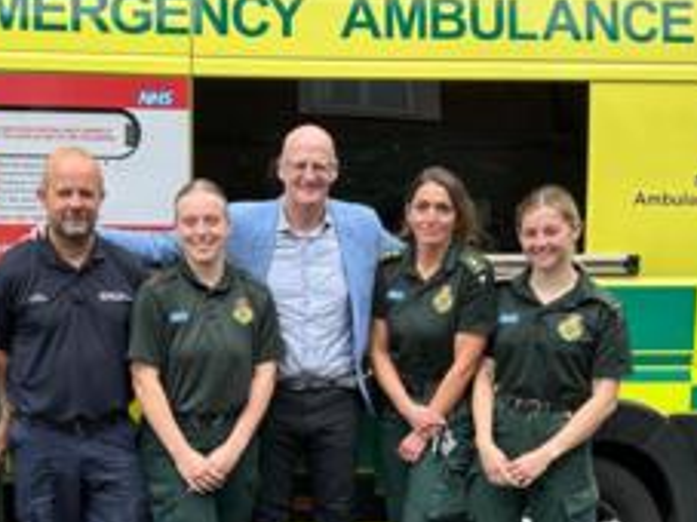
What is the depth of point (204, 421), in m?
3.81
